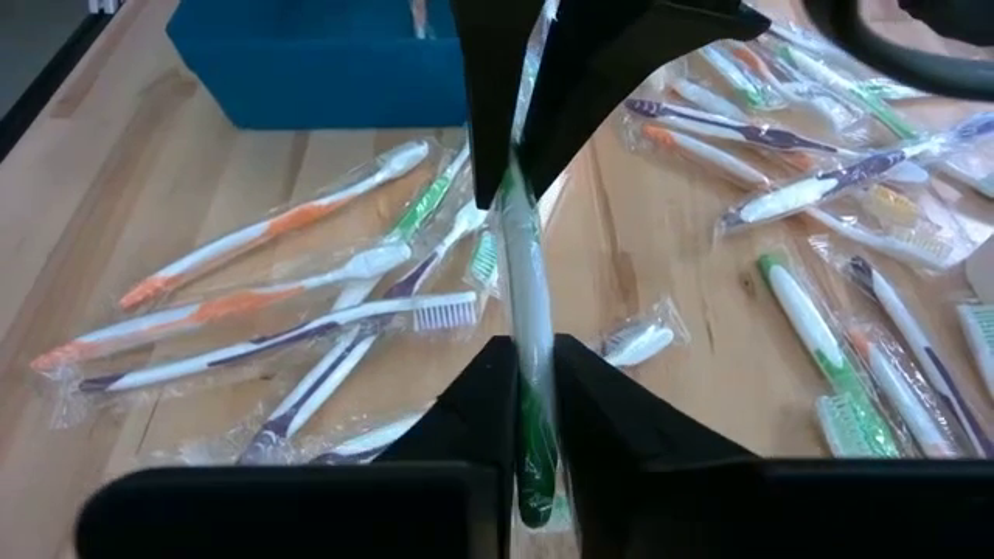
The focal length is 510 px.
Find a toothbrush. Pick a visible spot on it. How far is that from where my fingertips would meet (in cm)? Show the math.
Where the fingertips would meet: at (542, 361), depth ≈ 10.9 cm
Toothbrush: at (398, 162), depth ≈ 30.9 cm
Forward = object depth - fingertip depth = 30.9 - 10.9 = 20.0 cm
Right of the fingertips ≈ -6.8 cm
Down from the fingertips ≈ -8.7 cm
Total distance = √(forward² + right² + down²) = √(20.0² + (-6.8)² + (-8.7)²) = 22.8 cm
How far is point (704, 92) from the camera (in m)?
0.347
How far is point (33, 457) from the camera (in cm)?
21.5
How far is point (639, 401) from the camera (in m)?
0.074
